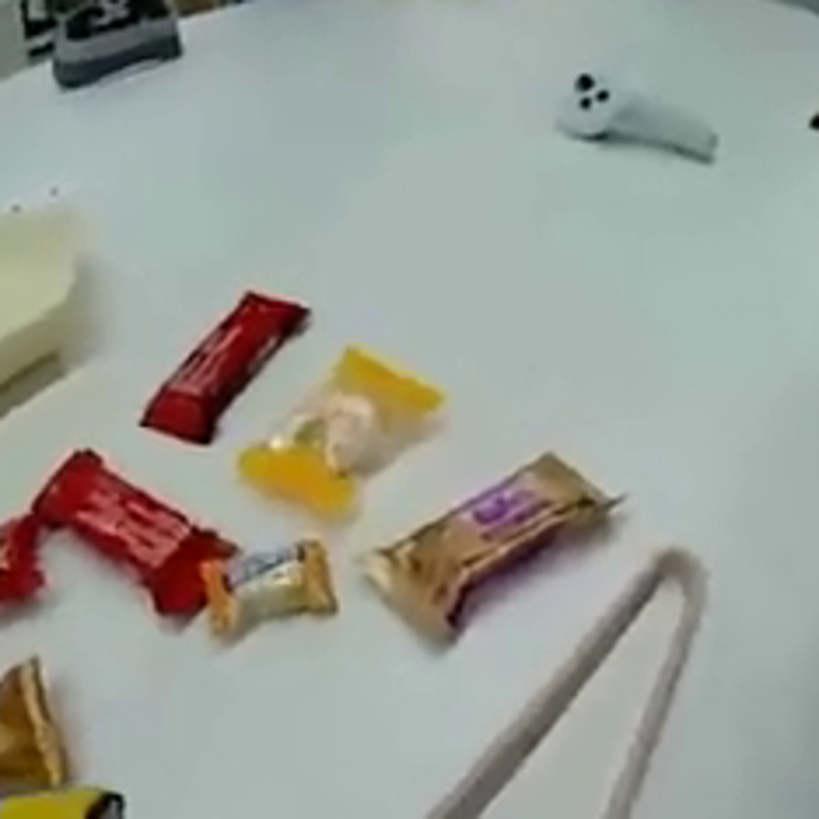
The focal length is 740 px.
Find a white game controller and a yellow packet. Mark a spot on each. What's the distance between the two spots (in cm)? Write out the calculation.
White game controller: pixel (600, 110), depth ≈ 54.2 cm
Yellow packet: pixel (369, 411), depth ≈ 27.6 cm
Gap in the image plane ≈ 28.8 cm
Depth gap = 54.2 − 27.6 = 26.6 cm
Distance = √(gap in the image plane² + depth gap²) = √(28.8² + 26.6²) = 39.2 cm
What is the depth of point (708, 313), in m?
0.373
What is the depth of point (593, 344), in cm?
34.7
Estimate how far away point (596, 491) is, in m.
0.266
